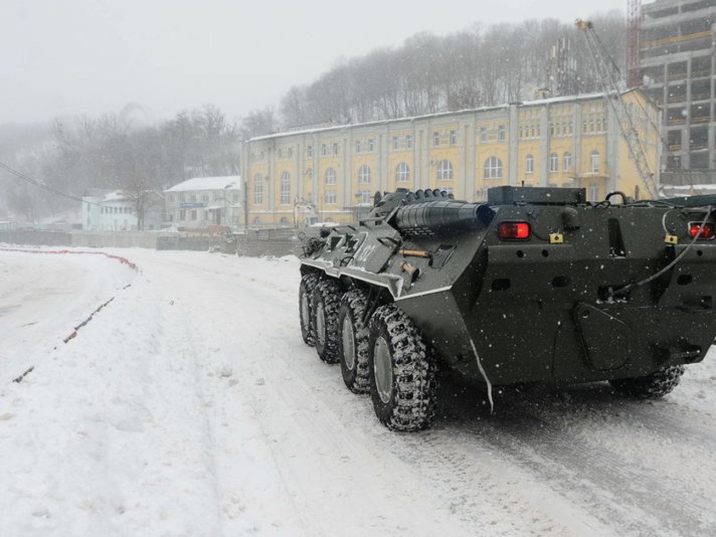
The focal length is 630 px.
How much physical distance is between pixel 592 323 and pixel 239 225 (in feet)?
190

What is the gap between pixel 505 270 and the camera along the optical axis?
12.4ft

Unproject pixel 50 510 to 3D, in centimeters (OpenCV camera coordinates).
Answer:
(-137, 108, 281)

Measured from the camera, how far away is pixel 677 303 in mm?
4207

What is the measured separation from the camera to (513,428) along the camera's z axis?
473cm

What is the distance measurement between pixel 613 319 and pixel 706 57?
66669 millimetres

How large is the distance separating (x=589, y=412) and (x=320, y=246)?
4690mm

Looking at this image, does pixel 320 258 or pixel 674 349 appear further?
pixel 320 258

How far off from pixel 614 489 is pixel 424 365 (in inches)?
56.3

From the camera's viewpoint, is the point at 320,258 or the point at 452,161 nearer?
the point at 320,258

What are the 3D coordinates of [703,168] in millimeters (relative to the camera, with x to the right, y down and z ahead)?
(30866, -8967, 56500)

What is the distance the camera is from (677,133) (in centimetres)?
6031

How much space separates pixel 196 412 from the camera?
5145 millimetres

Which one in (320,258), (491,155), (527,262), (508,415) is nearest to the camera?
(527,262)

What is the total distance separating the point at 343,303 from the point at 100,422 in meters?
2.59

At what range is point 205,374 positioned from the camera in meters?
6.62

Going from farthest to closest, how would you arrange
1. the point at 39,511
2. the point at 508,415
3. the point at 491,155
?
the point at 491,155 > the point at 508,415 > the point at 39,511

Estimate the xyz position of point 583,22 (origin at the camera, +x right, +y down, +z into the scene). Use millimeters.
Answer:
(12576, -13697, 35219)

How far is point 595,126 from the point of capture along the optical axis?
38.4 metres

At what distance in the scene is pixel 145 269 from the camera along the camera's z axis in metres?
24.8

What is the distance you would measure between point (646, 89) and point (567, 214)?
64887 mm

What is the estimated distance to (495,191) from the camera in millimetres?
4035

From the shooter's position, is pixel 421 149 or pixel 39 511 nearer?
pixel 39 511
